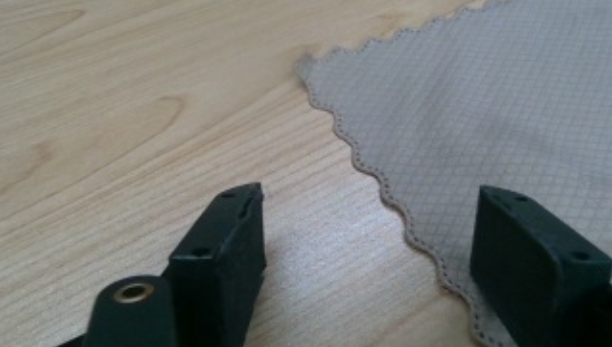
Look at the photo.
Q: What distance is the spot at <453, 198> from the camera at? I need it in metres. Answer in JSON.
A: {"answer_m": 0.12}
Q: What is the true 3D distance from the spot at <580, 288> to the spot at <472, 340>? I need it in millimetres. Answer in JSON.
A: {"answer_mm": 39}
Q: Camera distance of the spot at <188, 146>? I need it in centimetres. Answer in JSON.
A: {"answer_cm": 13}
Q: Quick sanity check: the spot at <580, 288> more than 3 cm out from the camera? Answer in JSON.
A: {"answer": true}
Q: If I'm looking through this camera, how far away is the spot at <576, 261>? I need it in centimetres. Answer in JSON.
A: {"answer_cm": 6}
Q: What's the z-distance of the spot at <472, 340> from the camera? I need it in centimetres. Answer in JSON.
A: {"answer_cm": 9}
